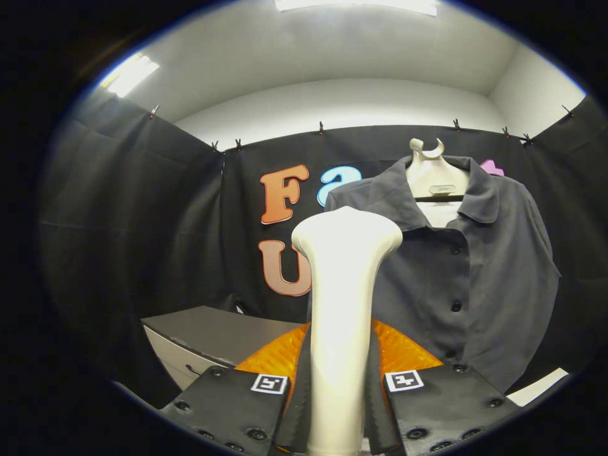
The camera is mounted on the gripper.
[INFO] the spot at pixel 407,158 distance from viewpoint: 35.0 centimeters
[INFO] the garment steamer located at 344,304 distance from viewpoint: 10.4 centimeters
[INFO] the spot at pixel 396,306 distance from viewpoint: 26.5 centimeters
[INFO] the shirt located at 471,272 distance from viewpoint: 22.8 centimeters
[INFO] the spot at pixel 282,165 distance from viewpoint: 120.3 centimeters
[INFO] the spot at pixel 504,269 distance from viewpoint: 20.7 centimeters
